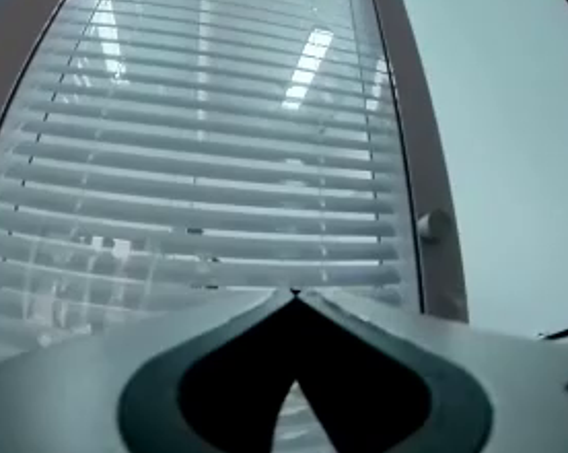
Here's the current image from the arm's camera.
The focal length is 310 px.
What's the camera depth reading for the point at (558, 85)?
[A] 212.4 cm
[B] 78.1 cm
[C] 128.8 cm
[D] 47.3 cm
D
From the point at (54, 180), how far is the point at (161, 169)?
[A] 23.2 cm
[B] 9.1 cm
[C] 37.0 cm
[D] 14.5 cm
B
In this picture, how far from the camera is the point at (54, 180)?
[A] 22.6 cm
[B] 33.0 cm
A
